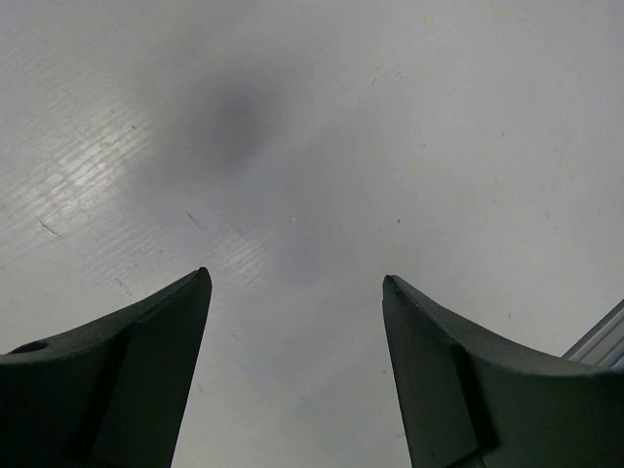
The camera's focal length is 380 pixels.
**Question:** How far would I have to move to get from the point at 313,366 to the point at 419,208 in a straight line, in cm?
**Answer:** 16.1 cm

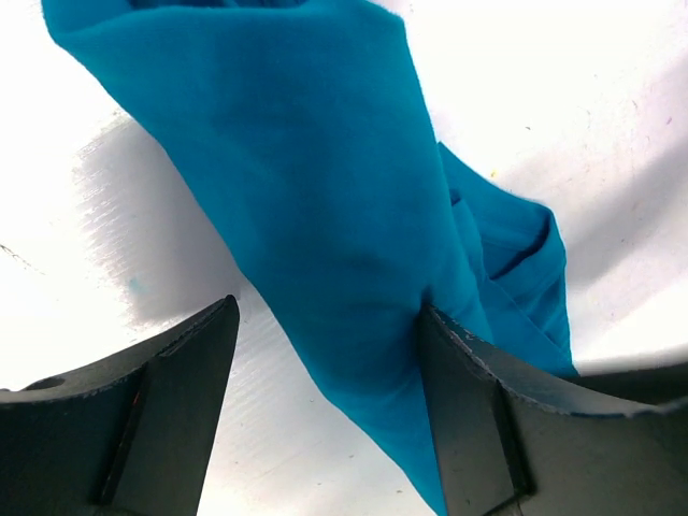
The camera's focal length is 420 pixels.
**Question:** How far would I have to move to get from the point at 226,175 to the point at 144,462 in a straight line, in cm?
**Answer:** 7.3 cm

